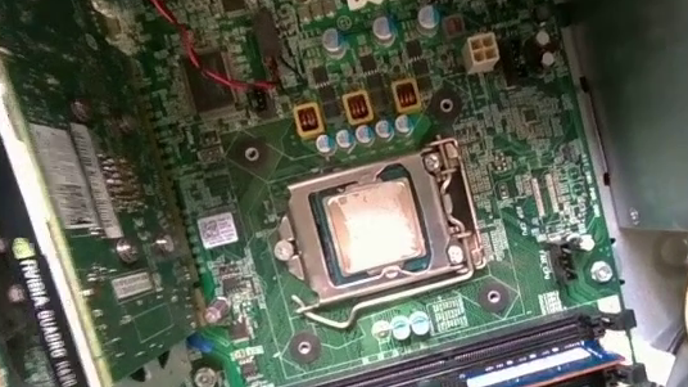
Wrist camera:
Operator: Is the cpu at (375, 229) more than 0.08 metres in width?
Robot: no
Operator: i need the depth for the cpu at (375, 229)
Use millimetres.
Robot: 187 millimetres
